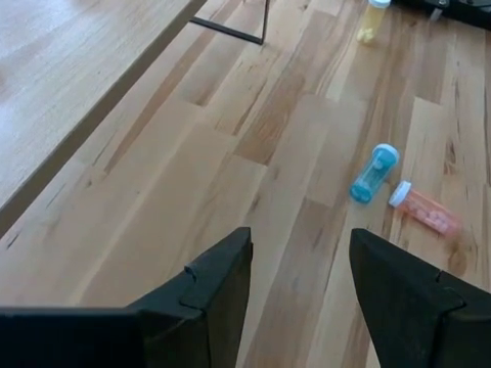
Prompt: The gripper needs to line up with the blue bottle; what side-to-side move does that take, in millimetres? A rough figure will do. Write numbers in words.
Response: eighty-five millimetres to the right

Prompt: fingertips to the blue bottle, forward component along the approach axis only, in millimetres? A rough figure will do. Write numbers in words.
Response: two hundred sixteen millimetres

